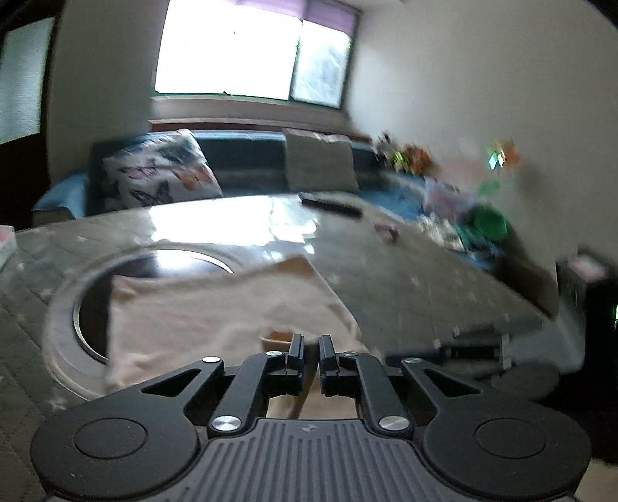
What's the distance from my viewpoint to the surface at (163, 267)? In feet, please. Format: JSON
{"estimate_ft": 1.3}

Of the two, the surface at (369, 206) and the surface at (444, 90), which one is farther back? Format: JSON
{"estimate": "surface at (444, 90)"}

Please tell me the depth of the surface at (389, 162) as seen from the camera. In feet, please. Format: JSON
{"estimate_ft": 8.0}

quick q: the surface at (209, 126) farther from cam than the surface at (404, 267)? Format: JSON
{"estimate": true}

